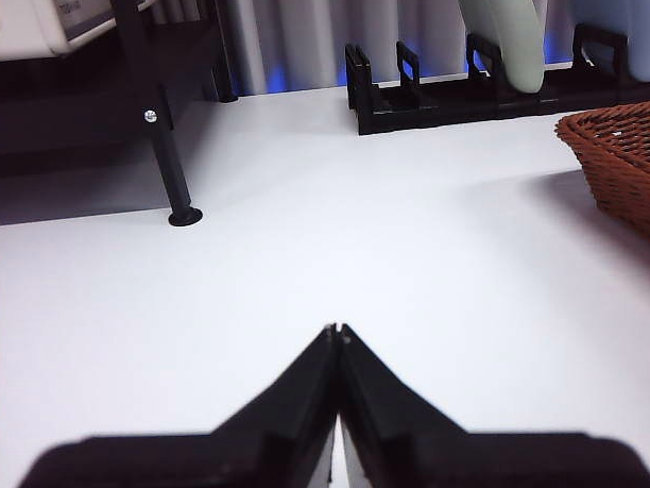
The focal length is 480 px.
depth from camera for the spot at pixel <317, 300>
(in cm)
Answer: 31.5 centimeters
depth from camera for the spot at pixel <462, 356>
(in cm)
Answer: 26.4 centimeters
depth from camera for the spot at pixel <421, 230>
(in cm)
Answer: 37.6 centimeters
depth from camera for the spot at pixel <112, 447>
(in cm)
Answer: 5.5 centimeters
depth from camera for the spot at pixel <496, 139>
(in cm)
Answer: 51.7 centimeters
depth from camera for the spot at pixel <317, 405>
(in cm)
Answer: 9.0 centimeters
